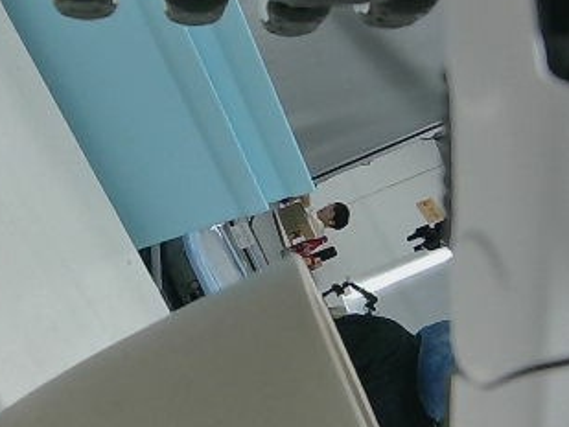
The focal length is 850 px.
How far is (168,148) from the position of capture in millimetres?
520

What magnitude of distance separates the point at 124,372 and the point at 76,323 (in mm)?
180

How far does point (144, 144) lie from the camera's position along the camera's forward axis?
516 millimetres

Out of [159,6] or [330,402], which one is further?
[159,6]

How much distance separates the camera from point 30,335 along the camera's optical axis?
30.6cm

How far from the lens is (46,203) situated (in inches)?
15.30

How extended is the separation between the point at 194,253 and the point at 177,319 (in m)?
0.482

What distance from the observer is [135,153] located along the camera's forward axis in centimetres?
51.7

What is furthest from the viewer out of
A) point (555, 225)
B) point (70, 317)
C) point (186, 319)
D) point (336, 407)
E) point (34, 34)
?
point (34, 34)

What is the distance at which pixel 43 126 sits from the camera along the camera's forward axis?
0.434 m

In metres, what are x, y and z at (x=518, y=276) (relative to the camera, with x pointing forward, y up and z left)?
(0.089, -0.006, -0.024)

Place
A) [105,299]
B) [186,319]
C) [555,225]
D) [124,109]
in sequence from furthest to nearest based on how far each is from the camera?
[124,109]
[105,299]
[186,319]
[555,225]

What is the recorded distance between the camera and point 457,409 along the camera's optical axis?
0.106m

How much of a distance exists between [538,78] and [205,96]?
43.9 cm

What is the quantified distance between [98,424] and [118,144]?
0.345 m

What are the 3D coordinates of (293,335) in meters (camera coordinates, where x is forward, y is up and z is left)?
(0.178, -0.025, -0.002)

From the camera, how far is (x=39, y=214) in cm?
37.4

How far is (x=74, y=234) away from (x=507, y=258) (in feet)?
1.135

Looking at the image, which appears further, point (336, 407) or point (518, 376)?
point (336, 407)

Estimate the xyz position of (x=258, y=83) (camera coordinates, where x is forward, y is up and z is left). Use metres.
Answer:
(0.514, 0.078, 0.016)

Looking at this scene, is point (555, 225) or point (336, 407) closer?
point (555, 225)

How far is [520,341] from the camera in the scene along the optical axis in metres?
0.093

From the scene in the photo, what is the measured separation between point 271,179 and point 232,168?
28 millimetres
